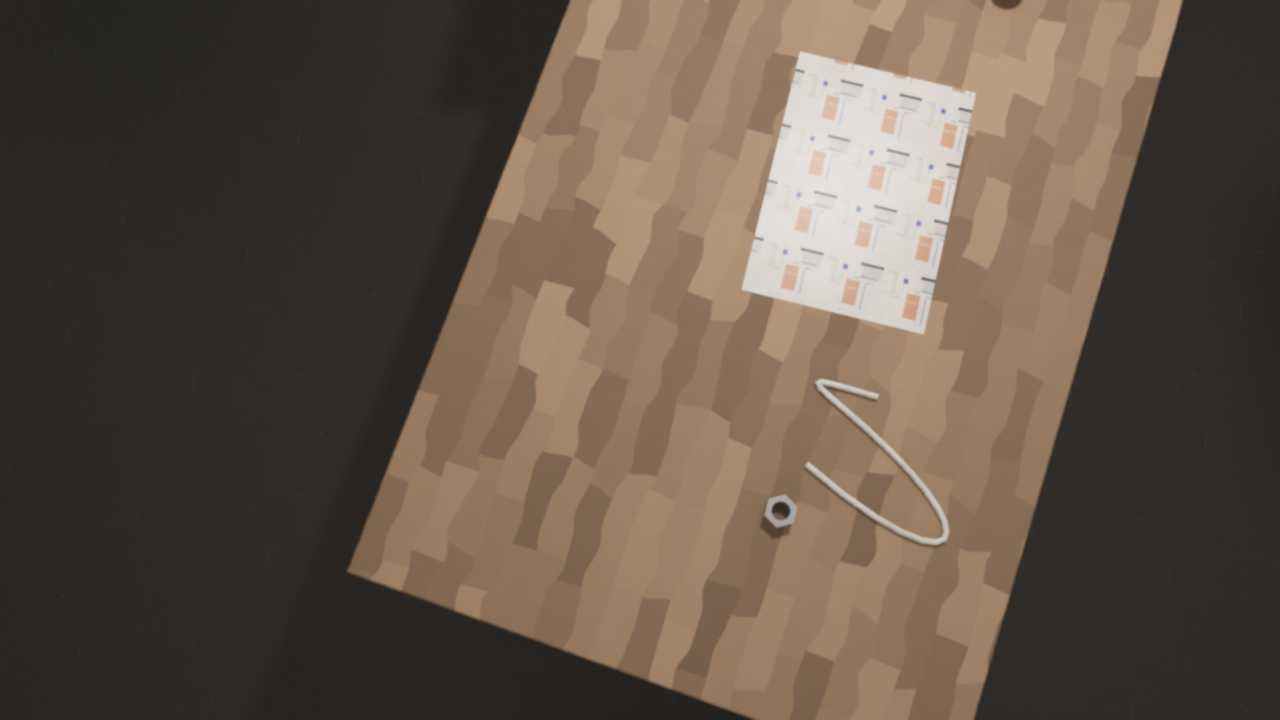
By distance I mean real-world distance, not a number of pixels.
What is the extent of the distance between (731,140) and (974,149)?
28.1cm

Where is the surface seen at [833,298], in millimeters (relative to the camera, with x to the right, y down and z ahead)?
(218, -69, 1467)

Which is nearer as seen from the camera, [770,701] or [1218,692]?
[770,701]

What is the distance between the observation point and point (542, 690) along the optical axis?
2012mm

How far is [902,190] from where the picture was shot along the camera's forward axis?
4.895 ft

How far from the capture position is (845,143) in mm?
1503

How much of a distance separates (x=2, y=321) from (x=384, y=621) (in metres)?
0.804

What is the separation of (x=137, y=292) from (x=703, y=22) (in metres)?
1.122

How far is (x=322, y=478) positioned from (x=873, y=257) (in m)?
1.025

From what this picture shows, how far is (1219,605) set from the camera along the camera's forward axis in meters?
2.037

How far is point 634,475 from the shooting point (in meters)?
1.428

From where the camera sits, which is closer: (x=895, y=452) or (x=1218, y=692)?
(x=895, y=452)

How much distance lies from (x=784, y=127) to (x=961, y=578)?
0.547 metres

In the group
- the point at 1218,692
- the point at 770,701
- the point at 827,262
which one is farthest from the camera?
the point at 1218,692

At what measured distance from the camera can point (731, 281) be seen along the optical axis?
147.1 cm

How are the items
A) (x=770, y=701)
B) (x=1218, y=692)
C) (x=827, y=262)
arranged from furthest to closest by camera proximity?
(x=1218, y=692) → (x=827, y=262) → (x=770, y=701)

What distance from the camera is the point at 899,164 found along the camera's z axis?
149.8 cm

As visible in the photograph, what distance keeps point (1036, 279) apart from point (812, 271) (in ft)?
0.832

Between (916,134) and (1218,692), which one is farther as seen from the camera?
(1218,692)

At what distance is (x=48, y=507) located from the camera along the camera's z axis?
206.8 centimetres

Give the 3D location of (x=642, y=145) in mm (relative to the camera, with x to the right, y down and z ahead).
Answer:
(3, -248, 1503)

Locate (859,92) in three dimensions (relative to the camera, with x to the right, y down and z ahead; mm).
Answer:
(256, -312, 1515)

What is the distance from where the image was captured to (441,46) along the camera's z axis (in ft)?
7.289
